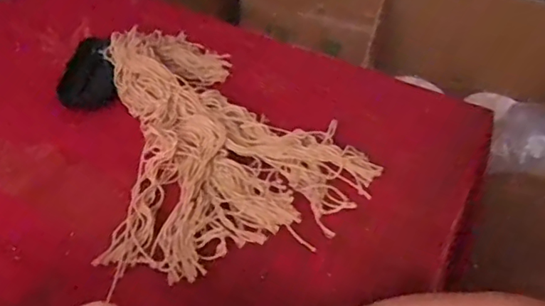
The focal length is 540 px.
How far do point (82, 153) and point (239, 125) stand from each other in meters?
0.22

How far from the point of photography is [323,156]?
507 mm

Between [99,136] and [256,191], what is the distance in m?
0.25

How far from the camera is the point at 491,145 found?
679 millimetres

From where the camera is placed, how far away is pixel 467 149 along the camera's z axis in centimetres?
67.9

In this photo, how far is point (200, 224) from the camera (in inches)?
17.29

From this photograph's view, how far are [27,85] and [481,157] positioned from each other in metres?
0.57

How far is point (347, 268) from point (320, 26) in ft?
1.37

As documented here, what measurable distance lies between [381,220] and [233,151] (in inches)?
5.85

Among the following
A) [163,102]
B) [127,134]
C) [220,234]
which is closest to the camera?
[220,234]

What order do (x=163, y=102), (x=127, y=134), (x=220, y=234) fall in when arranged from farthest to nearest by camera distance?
1. (x=127, y=134)
2. (x=163, y=102)
3. (x=220, y=234)

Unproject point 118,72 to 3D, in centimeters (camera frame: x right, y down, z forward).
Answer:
(-16.2, -8.5, 56.4)

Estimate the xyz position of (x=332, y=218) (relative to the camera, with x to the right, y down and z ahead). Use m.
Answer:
(0.052, 0.057, 0.465)

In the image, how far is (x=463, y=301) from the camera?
34.3cm

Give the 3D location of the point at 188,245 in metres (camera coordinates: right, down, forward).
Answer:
(-0.067, 0.074, 0.426)

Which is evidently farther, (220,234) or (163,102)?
(163,102)

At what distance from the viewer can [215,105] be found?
535 millimetres

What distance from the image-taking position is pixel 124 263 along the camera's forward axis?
41.0 centimetres

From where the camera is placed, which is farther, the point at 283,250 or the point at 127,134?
the point at 127,134

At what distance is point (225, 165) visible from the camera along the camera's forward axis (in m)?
0.47

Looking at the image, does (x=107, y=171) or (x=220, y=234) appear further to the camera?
(x=107, y=171)

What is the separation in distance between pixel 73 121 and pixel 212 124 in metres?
0.22

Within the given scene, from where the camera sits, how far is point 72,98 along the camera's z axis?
2.031 feet
